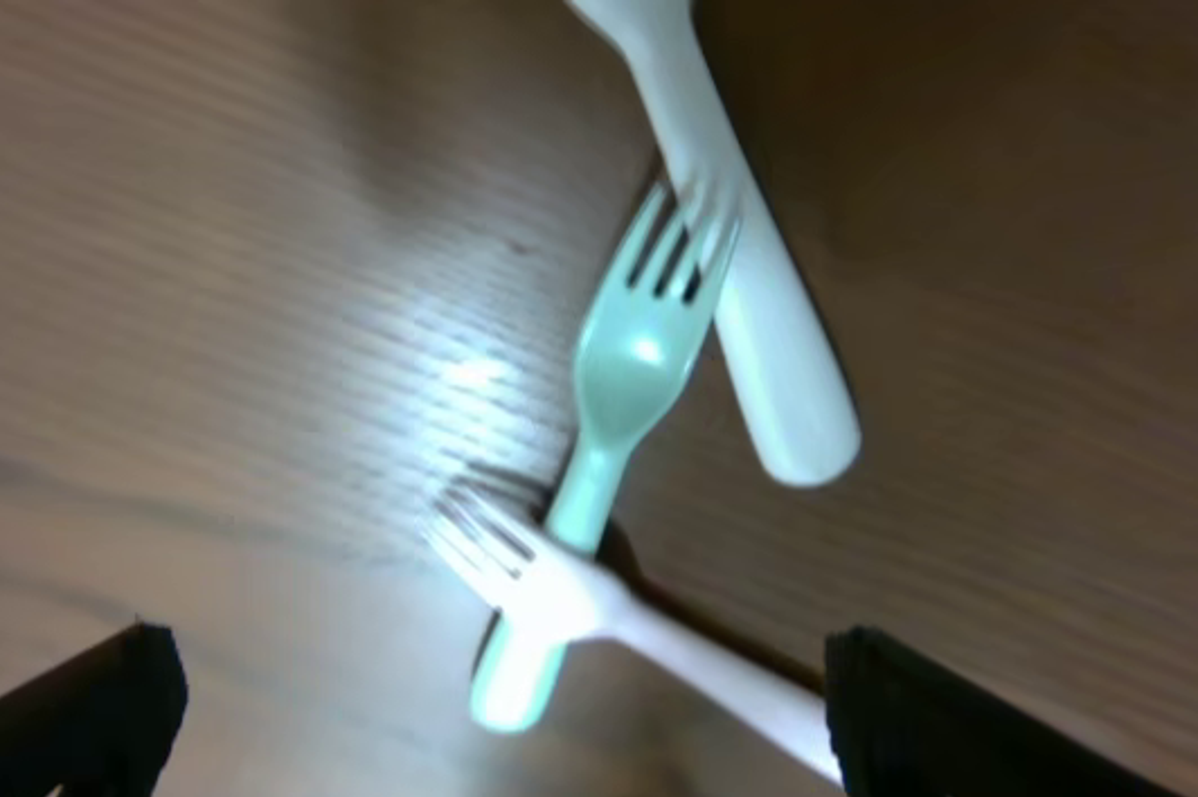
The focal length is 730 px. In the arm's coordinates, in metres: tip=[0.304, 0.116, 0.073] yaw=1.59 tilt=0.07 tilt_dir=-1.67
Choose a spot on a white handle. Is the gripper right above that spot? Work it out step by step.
White handle: at (789, 383)
Going straight down, the gripper lands at: (513, 393)
Gap right in the image ≈ 0.062 m
Gap up in the image ≈ 0.007 m
Image right, in the arm's axes = (cos(yaw), sin(yaw)) = (cos(1.59), sin(1.59)) = (-0.019, 1.000)
Image up, in the arm's axes = (-sin(yaw), cos(yaw)) = (-1.000, -0.019)
Move = gap right × image right + gap up × image up = 0.062 × (-0.019, 1.000) + 0.007 × (-1.000, -0.019) = (-0.008, 0.062) m
Target = tip + move = (0.304, 0.116) + (-0.008, 0.062) = (0.296, 0.178) m
Length of the move = √((-0.008)² + 0.062²) = 0.063 m
Lined up (within 0.02 m)? 0.063 ≥ 0.02, so no
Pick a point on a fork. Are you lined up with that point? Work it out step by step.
Fork: at (649, 318)
Going straight down, the gripper lands at: (513, 393)
Gap right in the image ≈ 0.029 m
Gap up in the image ≈ 0.021 m
Image right, in the arm's axes = (cos(yaw), sin(yaw)) = (cos(1.59), sin(1.59)) = (-0.019, 1.000)
Image up, in the arm's axes = (-sin(yaw), cos(yaw)) = (-1.000, -0.019)
Move = gap right × image right + gap up × image up = 0.029 × (-0.019, 1.000) + 0.021 × (-1.000, -0.019) = (-0.022, 0.029) m
Target = tip + move = (0.304, 0.116) + (-0.022, 0.029) = (0.282, 0.145) m
Length of the move = √((-0.022)² + 0.029²) = 0.036 m
Lined up (within 0.02 m)? 0.036 ≥ 0.02, so no
